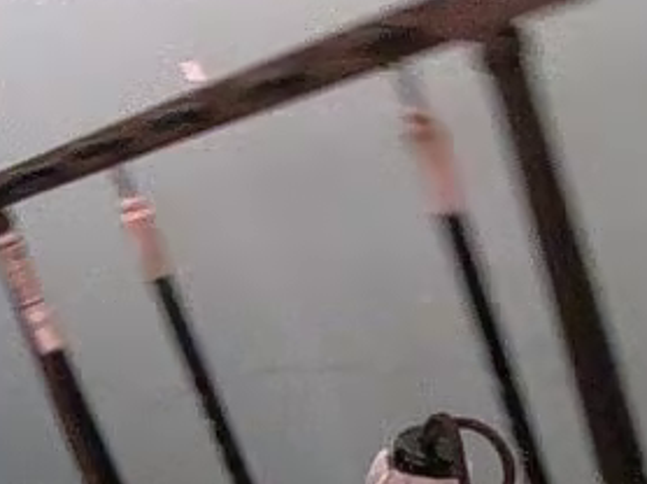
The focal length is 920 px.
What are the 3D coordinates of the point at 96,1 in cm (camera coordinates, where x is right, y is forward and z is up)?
(-12.9, 52.7, 13.7)

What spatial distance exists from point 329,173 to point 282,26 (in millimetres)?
77

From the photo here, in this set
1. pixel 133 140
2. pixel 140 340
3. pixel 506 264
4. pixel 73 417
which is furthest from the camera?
pixel 140 340

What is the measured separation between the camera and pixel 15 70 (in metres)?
0.595

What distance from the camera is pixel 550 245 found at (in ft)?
0.736

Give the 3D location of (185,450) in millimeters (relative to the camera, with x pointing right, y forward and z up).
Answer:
(-98, 646, -148)

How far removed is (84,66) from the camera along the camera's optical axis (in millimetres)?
553

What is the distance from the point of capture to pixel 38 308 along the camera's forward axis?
366 millimetres

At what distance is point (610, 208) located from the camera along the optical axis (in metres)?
0.389

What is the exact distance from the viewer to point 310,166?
1.577ft

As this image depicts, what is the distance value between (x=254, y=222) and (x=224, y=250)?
1.38 inches

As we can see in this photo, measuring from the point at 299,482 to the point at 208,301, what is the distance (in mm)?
130

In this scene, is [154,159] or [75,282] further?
[75,282]

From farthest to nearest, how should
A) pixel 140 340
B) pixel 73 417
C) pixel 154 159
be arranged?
pixel 140 340, pixel 154 159, pixel 73 417

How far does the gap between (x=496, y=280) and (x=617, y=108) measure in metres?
0.104

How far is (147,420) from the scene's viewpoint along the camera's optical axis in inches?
26.01

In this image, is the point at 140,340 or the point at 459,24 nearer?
the point at 459,24

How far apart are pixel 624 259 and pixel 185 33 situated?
258mm

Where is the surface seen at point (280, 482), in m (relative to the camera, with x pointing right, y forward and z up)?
(-0.028, 0.593, -0.157)

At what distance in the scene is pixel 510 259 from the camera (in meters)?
0.428

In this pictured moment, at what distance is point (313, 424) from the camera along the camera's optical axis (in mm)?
553

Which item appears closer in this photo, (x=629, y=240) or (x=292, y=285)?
(x=629, y=240)

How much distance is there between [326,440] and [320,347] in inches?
2.52
